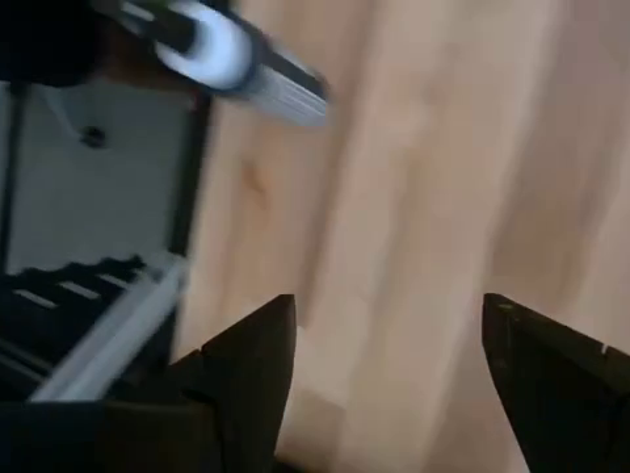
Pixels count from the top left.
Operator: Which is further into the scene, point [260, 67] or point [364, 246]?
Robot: point [364, 246]
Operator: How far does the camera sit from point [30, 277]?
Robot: about 41.5 cm
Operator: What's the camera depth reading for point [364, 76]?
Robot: about 23.5 cm
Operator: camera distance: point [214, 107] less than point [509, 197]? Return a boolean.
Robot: false
